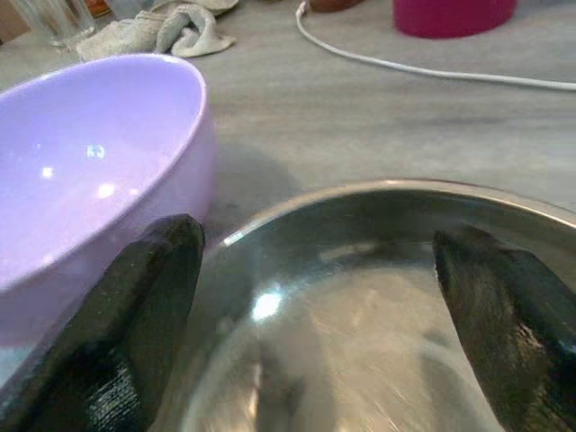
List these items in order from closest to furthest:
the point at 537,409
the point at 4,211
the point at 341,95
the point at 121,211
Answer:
the point at 537,409, the point at 121,211, the point at 4,211, the point at 341,95

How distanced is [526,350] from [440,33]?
0.762 ft

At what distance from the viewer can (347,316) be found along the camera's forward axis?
123 mm

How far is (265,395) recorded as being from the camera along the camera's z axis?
4.47 inches

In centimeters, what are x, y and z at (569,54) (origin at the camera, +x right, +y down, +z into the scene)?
(15.0, -8.2, 19.4)

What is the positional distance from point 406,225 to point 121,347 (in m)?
0.096

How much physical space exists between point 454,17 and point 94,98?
218 millimetres

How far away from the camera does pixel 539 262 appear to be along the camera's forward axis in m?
0.071

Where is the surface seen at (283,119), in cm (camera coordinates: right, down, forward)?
(-0.3, -5.4, 21.7)

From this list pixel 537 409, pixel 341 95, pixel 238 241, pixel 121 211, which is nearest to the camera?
pixel 537 409

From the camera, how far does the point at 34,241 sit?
0.178 meters

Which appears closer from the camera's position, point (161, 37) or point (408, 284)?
point (408, 284)

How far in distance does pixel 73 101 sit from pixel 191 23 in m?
0.195

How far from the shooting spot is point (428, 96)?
0.650 ft

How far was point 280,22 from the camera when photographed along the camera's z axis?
32.2cm

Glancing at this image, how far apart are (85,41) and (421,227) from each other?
1.210 ft

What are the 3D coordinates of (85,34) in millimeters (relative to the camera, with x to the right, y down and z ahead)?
(-231, -199, 414)

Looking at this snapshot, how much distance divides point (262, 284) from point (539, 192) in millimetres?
110

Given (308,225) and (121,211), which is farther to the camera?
(308,225)

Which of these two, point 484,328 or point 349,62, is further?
point 349,62

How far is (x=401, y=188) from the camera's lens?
119 mm

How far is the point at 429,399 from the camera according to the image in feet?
0.335

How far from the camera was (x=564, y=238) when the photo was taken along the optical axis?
0.100m
